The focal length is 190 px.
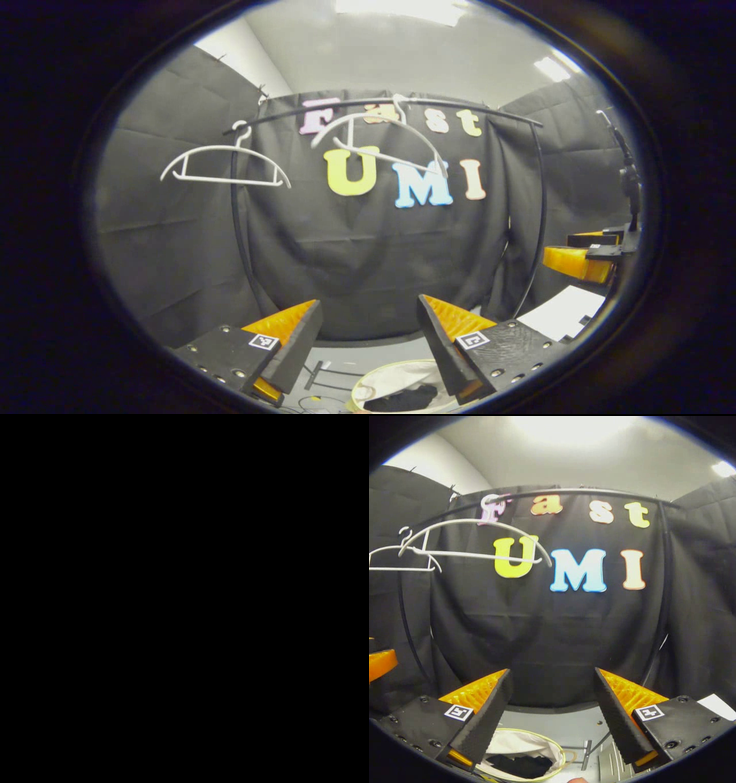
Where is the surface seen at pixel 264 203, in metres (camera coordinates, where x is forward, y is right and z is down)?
(1.014, -0.637, -0.034)

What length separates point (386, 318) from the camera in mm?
1047

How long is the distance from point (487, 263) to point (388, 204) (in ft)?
3.152

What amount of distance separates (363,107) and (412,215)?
2.988ft

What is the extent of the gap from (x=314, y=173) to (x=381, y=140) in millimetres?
488

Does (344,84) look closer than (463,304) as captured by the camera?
No

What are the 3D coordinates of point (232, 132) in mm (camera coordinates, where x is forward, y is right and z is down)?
(395, -399, -260)

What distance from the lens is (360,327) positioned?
1037 millimetres

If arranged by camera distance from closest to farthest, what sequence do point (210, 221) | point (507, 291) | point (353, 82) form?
point (210, 221) → point (507, 291) → point (353, 82)

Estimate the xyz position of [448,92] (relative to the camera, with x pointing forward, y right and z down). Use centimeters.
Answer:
(207.5, 125.2, -203.8)

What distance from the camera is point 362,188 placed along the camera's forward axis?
43.29 inches

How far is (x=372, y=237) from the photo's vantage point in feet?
3.485

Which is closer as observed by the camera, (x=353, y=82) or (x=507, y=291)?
(x=507, y=291)

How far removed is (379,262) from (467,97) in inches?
117.77

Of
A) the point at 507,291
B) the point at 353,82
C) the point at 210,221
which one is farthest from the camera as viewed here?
the point at 353,82

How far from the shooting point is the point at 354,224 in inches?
41.84

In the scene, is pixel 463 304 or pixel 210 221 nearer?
pixel 210 221

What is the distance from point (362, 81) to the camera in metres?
2.146

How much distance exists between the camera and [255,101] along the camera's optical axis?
1.030 m

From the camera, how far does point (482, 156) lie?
115.7cm

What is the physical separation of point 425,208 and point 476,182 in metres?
0.471

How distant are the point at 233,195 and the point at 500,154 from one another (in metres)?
1.726

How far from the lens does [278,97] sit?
3.607 feet
